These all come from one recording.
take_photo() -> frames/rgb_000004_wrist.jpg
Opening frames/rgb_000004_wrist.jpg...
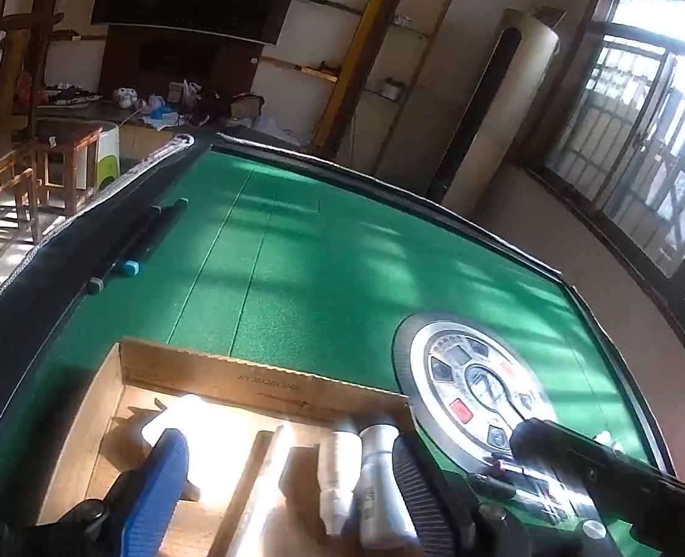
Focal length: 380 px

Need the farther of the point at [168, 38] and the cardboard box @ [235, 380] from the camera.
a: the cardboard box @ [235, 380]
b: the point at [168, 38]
b: the point at [168, 38]
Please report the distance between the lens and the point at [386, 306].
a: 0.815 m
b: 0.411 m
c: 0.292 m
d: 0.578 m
b: 0.411 m
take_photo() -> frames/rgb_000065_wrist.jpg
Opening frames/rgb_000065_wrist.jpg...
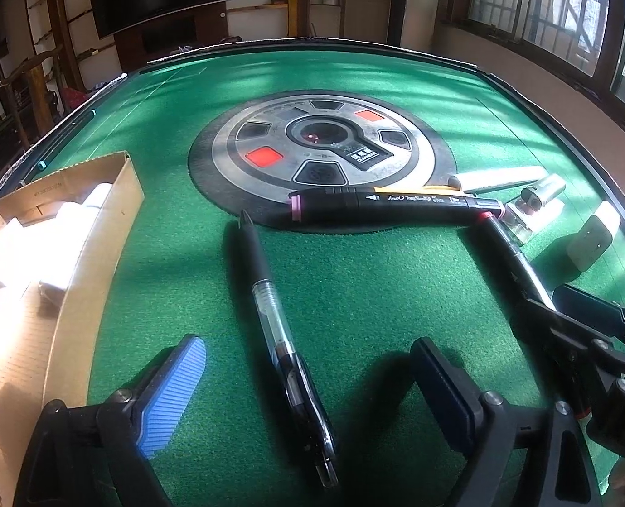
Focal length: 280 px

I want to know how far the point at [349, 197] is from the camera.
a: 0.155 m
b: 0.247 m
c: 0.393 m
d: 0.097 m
a: 0.155 m
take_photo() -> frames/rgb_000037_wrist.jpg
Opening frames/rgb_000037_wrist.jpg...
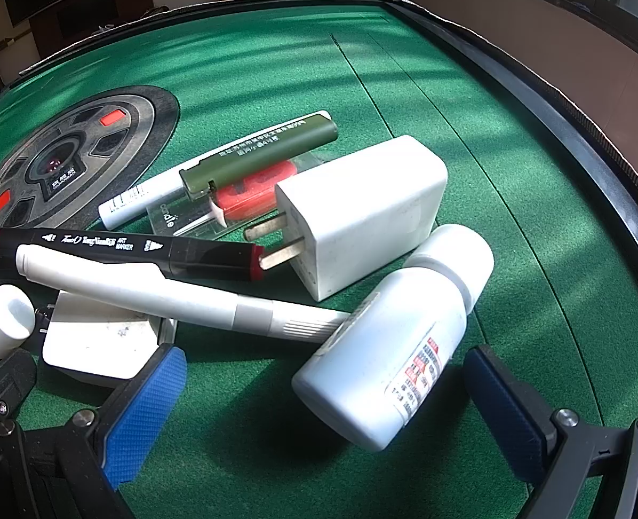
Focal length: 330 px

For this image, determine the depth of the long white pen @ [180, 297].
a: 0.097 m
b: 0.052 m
a: 0.097 m
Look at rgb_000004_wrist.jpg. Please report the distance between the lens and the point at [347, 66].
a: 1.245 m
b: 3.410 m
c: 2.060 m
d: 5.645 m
c: 2.060 m
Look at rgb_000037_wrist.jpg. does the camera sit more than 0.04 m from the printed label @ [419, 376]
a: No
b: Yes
b: Yes
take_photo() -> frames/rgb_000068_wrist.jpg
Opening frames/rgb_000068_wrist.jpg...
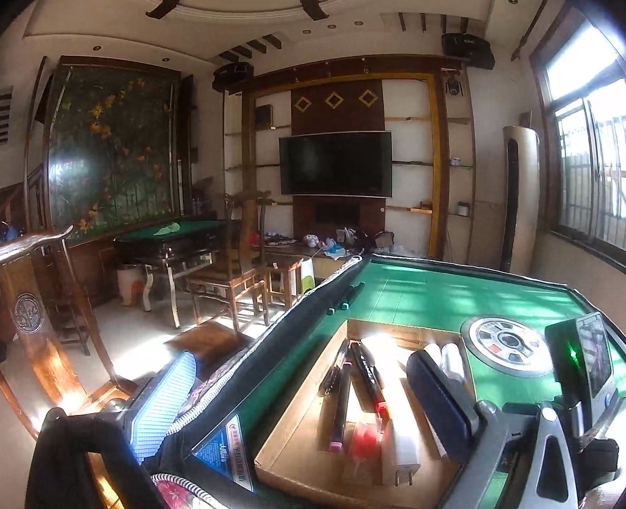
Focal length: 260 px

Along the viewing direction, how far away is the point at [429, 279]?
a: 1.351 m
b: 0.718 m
b: 0.718 m
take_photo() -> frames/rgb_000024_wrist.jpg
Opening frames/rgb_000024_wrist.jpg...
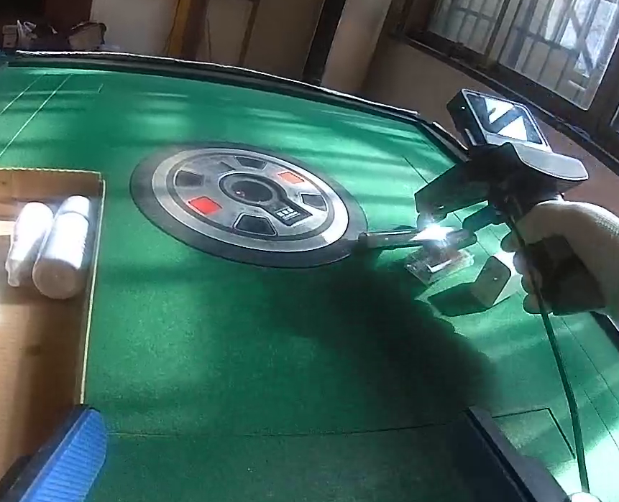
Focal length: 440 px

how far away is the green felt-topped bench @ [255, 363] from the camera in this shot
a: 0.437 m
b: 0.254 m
b: 0.254 m
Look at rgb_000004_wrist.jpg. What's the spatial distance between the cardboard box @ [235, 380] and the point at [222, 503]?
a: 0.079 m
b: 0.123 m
a: 0.079 m
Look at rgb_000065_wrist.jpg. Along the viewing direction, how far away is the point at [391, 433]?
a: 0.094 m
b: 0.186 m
a: 0.094 m
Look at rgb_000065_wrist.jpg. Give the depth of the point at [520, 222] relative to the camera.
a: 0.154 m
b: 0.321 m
a: 0.154 m
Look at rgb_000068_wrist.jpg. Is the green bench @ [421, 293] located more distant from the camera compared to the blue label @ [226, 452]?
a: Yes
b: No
a: Yes
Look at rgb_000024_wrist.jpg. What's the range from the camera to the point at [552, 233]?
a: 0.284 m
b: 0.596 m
a: 0.284 m
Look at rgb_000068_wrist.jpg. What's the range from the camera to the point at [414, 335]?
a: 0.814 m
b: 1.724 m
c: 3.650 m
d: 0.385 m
d: 0.385 m
